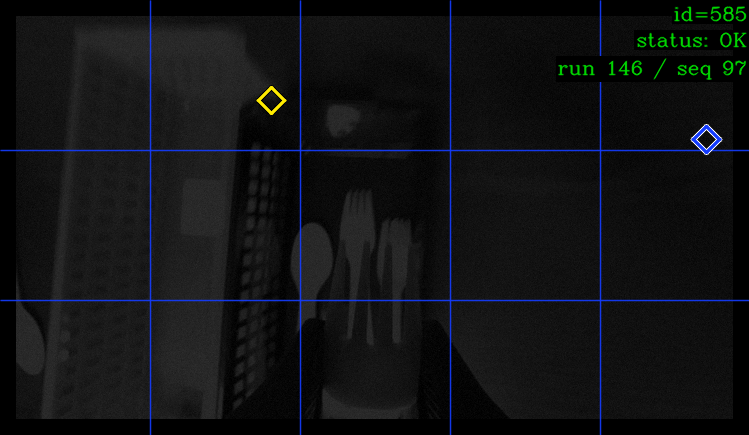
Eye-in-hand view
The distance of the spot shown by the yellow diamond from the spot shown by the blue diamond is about 30.9 centimeters.
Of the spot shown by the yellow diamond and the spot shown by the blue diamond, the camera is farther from the spot shown by the blue diamond.
